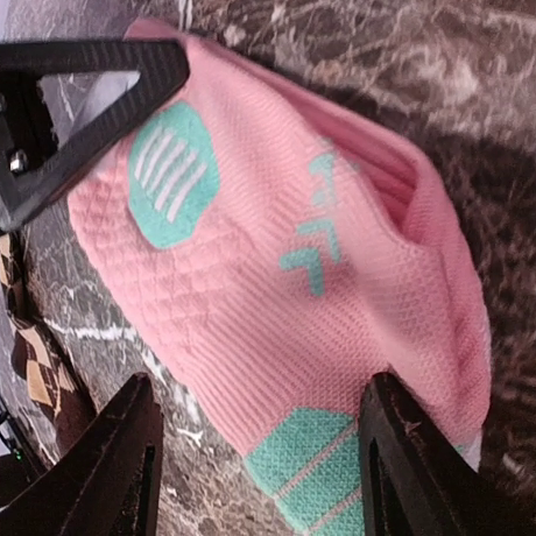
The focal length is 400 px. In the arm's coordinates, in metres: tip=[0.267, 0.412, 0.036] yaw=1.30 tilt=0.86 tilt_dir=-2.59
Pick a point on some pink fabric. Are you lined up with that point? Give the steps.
Pink fabric: at (237, 325)
Spot straight below the gripper: (310, 378)
Gap right in the image: about -0.022 m
Gap up in the image: about 0.011 m
Image right, in the arm's axes = (cos(yaw), sin(yaw)) = (cos(1.30), sin(1.30)) = (0.267, 0.964)
Image up, in the arm's axes = (-sin(yaw), cos(yaw)) = (-0.964, 0.267)
Move = gap right * image right + gap up * image up = -0.022 * (0.267, 0.964) + 0.011 * (-0.964, 0.267) = (-0.016, -0.018) m
Goal = tip + move = (0.267, 0.412) + (-0.016, -0.018) = (0.251, 0.394) m
Length of the move = sqrt((-0.016)^2 + (-0.018)^2) = 0.024 m
Lined up (within 0.02 m)? 0.024 >= 0.02, so no
